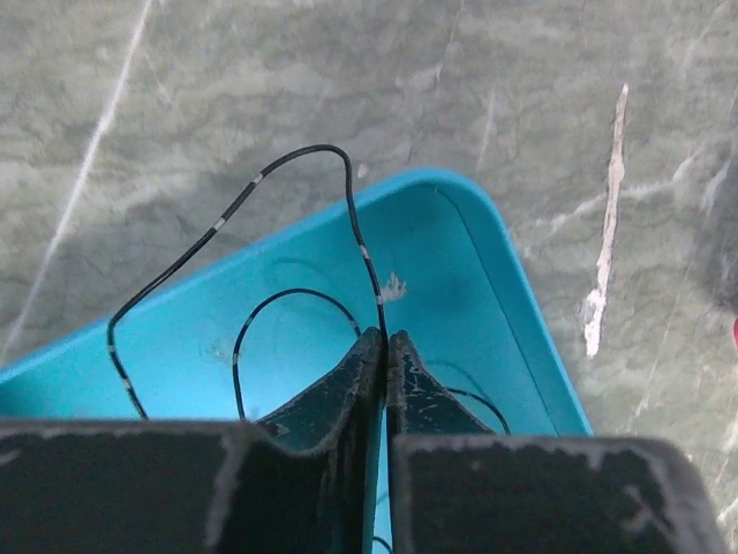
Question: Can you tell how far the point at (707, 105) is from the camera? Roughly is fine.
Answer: ~181 mm.

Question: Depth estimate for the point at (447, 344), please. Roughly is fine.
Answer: ~186 mm.

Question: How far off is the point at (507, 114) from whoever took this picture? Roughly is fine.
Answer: ~179 mm.

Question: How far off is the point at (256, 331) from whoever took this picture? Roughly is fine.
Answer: ~183 mm.

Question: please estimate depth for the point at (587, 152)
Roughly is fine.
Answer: ~181 mm.

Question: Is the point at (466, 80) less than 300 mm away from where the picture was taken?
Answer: Yes.

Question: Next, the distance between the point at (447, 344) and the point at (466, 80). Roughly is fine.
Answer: ~97 mm.

